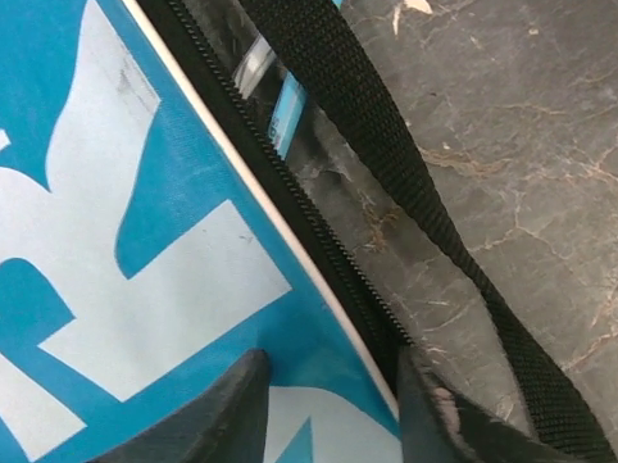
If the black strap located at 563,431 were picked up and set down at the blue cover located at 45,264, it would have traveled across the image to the left.
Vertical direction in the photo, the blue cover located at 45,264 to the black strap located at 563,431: down.
